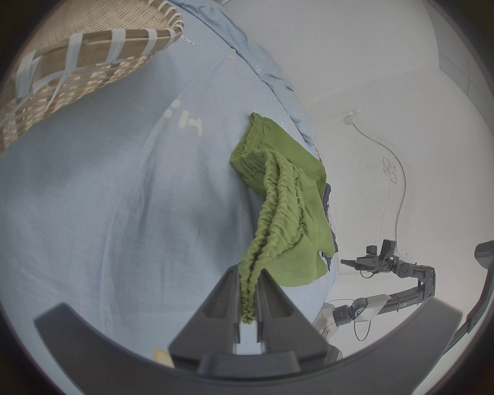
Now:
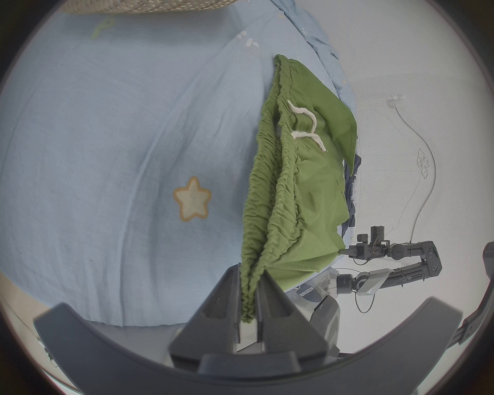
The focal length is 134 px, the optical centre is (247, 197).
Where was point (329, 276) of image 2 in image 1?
[325, 314]
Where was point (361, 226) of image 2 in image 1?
[344, 250]
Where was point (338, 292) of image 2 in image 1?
[337, 324]
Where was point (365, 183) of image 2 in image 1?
[338, 205]
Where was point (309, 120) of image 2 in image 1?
hidden
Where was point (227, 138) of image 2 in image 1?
[176, 296]
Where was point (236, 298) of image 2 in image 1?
on the gripper
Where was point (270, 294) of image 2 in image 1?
on the gripper
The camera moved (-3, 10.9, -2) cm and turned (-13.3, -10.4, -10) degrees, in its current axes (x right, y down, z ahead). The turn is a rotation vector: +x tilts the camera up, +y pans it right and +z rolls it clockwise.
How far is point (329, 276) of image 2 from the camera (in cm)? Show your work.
In image 1: (325, 314)
Lens distortion: too large to triangulate
Depth ≈ 43.3 cm
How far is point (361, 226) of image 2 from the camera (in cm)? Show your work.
In image 1: (344, 250)
Lens distortion: too large to triangulate
Depth ≈ 74.4 cm
